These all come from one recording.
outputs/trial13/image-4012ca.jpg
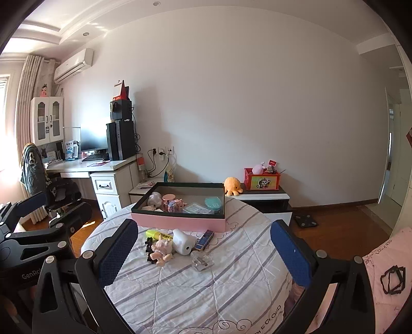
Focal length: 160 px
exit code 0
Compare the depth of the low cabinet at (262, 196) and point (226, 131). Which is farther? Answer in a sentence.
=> Comparing the low cabinet at (262, 196) with point (226, 131), the object at greater depth is point (226, 131).
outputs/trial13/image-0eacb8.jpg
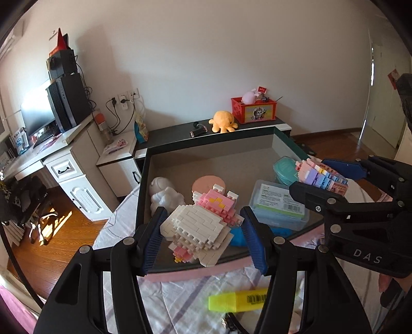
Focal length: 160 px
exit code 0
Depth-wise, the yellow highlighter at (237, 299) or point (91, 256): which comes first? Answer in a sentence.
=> Between point (91, 256) and the yellow highlighter at (237, 299), the nearer to the camera turns out to be point (91, 256).
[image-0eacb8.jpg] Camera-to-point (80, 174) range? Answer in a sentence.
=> The distance from the camera to point (80, 174) is 0.78 m.
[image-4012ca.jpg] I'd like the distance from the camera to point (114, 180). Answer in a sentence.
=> Looking through the camera, point (114, 180) is about 1.18 m away.
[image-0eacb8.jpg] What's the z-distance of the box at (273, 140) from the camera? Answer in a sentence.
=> Along the camera's viewing axis, the box at (273, 140) is 0.34 m out.
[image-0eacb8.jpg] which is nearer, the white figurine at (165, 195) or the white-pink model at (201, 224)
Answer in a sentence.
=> Between the white figurine at (165, 195) and the white-pink model at (201, 224), the one that comes first in depth is the white-pink model.
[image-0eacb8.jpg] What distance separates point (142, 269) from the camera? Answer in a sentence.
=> The distance between the lens and point (142, 269) is 0.06 m.
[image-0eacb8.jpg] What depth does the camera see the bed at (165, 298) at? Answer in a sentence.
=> Relative to the camera, the bed at (165, 298) sits at a depth of 0.14 m.
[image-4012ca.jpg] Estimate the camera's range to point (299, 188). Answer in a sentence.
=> The distance from the camera to point (299, 188) is 1.63 m.
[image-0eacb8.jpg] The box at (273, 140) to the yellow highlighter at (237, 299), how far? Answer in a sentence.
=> The vector from the box at (273, 140) to the yellow highlighter at (237, 299) has a length of 0.32 m.
